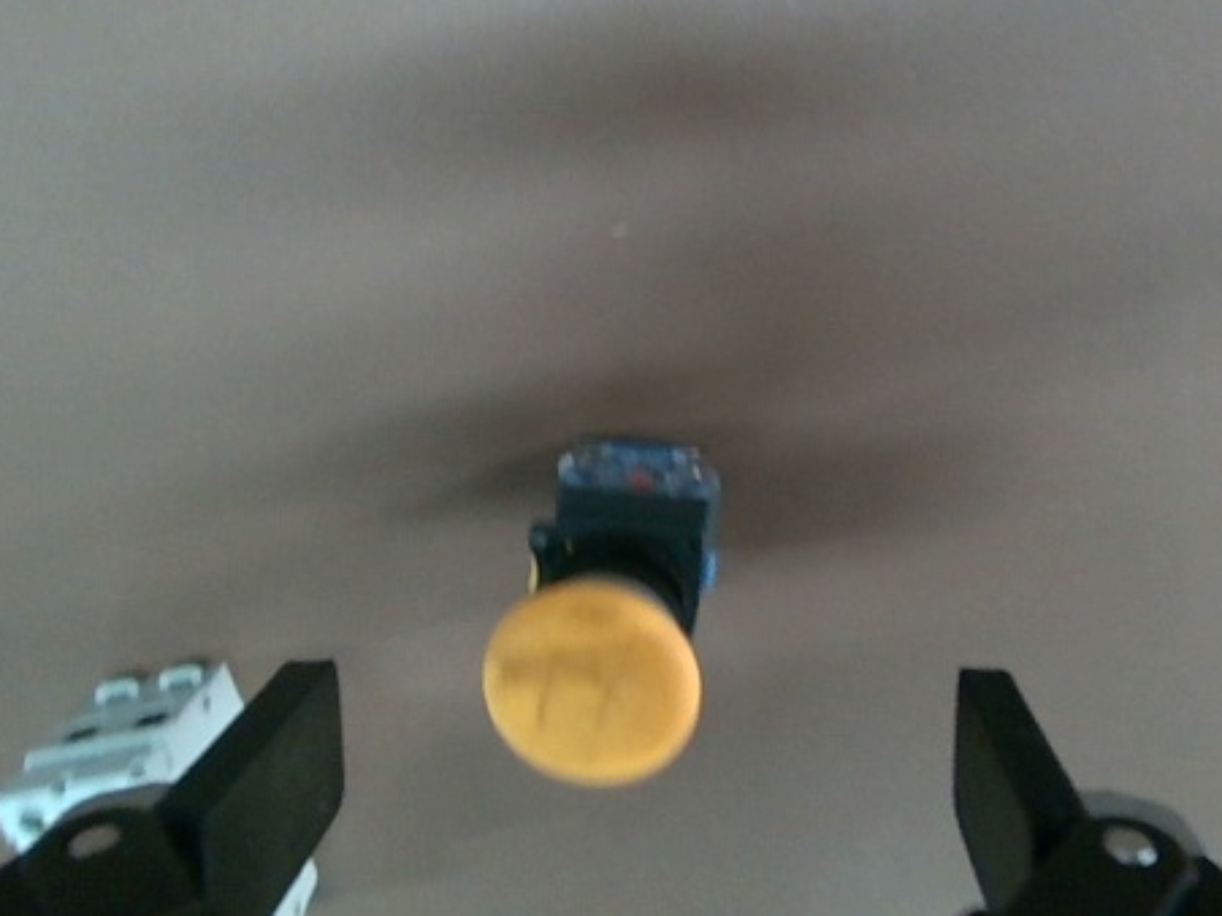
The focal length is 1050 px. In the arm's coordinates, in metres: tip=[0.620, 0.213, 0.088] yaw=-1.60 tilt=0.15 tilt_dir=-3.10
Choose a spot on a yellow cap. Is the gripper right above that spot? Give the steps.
Yellow cap: pixel (592, 665)
Where the gripper would land: (664, 601)
Gap right in the picture ≈ -0.013 m
Gap up in the picture ≈ -0.006 m
Picture right, in the arm's axes = (cos(yaw), sin(yaw)) = (cos(-1.60), sin(-1.60)) = (-0.029, -1.000)
Picture up, in the arm's axes = (-sin(yaw), cos(yaw)) = (1.000, -0.029)
Move = gap right × picture right + gap up × picture up = -0.013 × (-0.029, -1.000) + (-0.006) × (1.000, -0.029) = (-0.006, 0.013) m
New position = tip + move = (0.620, 0.213) + (-0.006, 0.013) = (0.614, 0.226) m
Distance to move = √((-0.006)² + 0.013²) = 0.014 m
Lined up (within 0.02 m)? 0.014 < 0.02, so yes
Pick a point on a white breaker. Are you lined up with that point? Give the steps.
White breaker: pixel (144, 724)
Where the gripper would land: (664, 601)
Gap right in the picture ≈ -0.128 m
Gap up in the picture ≈ -0.059 m
Picture right, in the arm's axes = (cos(yaw), sin(yaw)) = (cos(-1.60), sin(-1.60)) = (-0.029, -1.000)
Picture up, in the arm's axes = (-sin(yaw), cos(yaw)) = (1.000, -0.029)
Move = gap right × picture right + gap up × picture up = -0.128 × (-0.029, -1.000) + (-0.059) × (1.000, -0.029) = (-0.055, 0.130) m
New position = tip + move = (0.620, 0.213) + (-0.055, 0.130) = (0.565, 0.343) m
Distance to move = √((-0.055)² + 0.130²) = 0.141 m
Lined up (within 0.02 m)? 0.141 ≥ 0.02, so no
